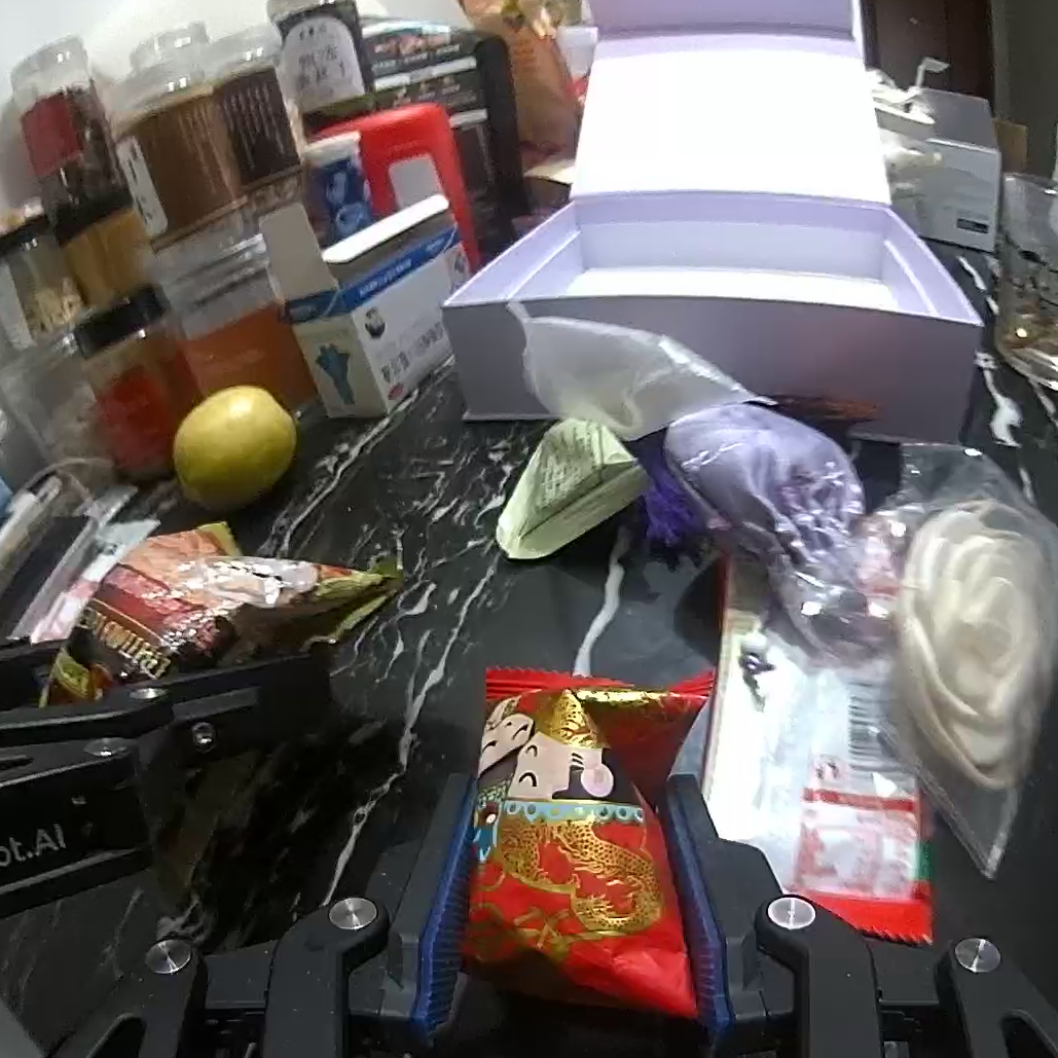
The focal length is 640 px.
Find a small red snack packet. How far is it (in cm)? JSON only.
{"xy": [576, 912], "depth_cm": 8.5}
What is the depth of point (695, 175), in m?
0.35
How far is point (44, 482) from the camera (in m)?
0.28
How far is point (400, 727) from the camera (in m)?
0.17
